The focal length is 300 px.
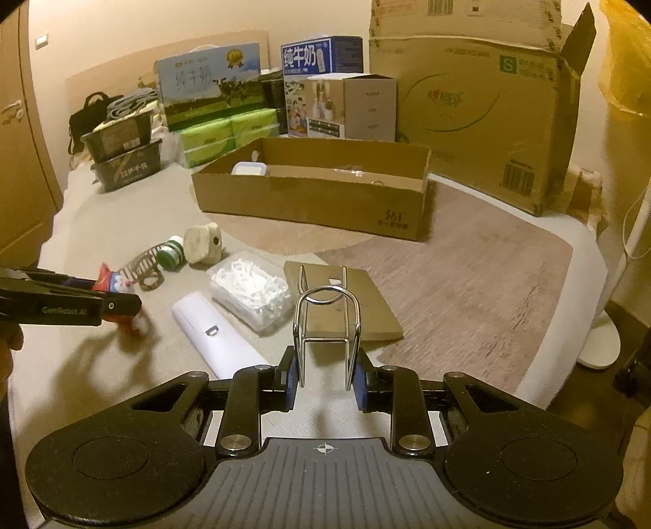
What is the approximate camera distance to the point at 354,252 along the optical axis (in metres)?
0.35

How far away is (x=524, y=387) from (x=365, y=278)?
0.594 feet

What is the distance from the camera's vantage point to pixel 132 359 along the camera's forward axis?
0.23 meters

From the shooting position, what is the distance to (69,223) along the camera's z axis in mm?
497

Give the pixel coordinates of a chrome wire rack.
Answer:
[327, 325]

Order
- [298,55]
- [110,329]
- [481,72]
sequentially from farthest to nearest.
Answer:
1. [298,55]
2. [481,72]
3. [110,329]

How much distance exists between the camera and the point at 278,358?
24.0cm

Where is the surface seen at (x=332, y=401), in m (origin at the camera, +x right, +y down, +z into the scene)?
(0.004, 0.086, 0.208)

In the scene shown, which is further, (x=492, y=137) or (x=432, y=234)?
(x=492, y=137)

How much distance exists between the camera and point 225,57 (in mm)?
585

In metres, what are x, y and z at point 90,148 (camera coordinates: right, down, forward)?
(-0.590, -0.332, 0.534)

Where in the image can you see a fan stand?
[601, 337]

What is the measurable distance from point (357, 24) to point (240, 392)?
5.341 ft

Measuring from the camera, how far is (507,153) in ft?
1.30

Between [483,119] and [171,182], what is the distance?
63.5 centimetres

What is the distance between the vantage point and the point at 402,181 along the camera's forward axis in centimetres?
50.3

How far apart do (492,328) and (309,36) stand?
71.53 inches

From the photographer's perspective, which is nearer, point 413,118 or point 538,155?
point 538,155

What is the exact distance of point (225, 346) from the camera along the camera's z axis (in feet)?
0.74
